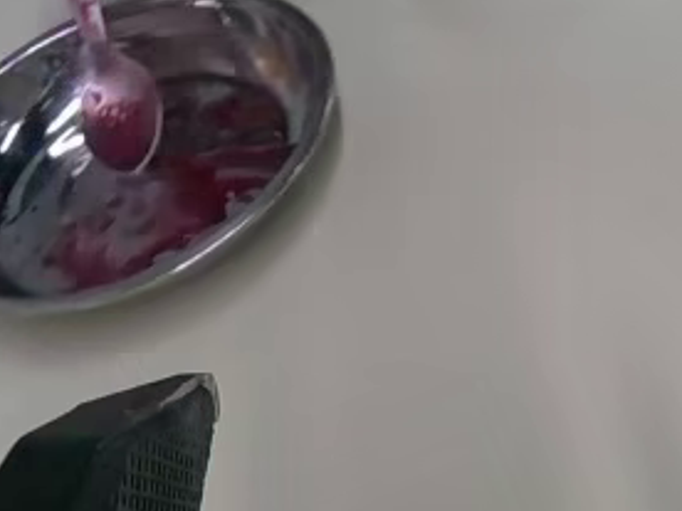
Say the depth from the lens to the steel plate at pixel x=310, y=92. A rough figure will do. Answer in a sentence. From the look of it, the steel plate at pixel x=310, y=92 is 31 centimeters from the camera.
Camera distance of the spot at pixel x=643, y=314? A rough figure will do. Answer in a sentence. In this image, the depth of the spot at pixel x=643, y=314 is roughly 24 centimeters.
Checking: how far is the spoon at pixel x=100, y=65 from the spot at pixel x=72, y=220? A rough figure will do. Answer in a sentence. From the spoon at pixel x=100, y=65 to the spot at pixel x=72, y=220 it is 5 centimeters.
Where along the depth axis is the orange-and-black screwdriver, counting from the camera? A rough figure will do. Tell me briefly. I can't find the orange-and-black screwdriver in this picture.
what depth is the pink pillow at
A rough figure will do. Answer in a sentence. I don't see the pink pillow anywhere in the frame.
